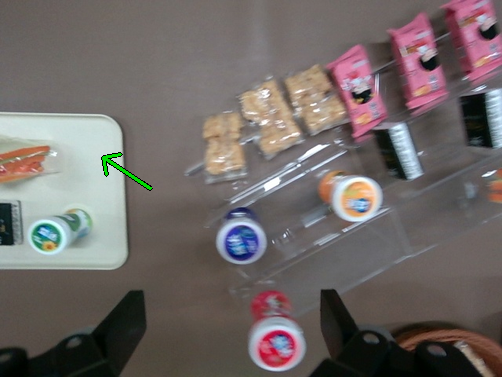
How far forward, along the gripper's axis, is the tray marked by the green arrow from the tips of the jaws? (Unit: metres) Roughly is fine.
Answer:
about 0.36 metres
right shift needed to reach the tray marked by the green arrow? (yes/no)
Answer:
no
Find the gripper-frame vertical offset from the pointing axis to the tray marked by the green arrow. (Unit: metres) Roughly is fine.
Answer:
0.06 metres up
